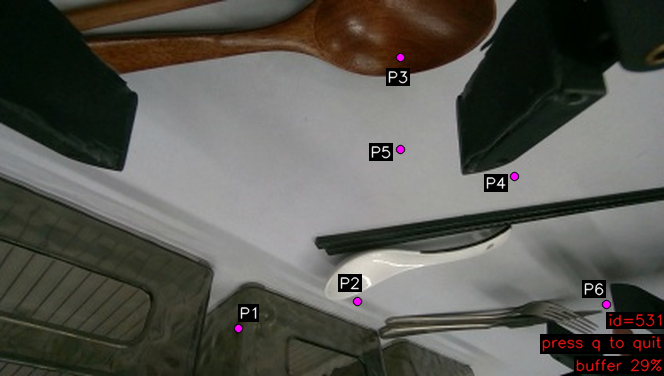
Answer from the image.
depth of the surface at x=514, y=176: 20.3 cm
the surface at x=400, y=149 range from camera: 18.0 cm
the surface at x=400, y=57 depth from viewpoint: 13.5 cm
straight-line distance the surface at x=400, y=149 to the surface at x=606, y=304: 32.0 cm
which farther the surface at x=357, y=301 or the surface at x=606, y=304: The surface at x=606, y=304
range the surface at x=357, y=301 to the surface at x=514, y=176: 15.2 cm
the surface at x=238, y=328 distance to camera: 22.2 cm
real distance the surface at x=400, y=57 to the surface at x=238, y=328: 19.0 cm
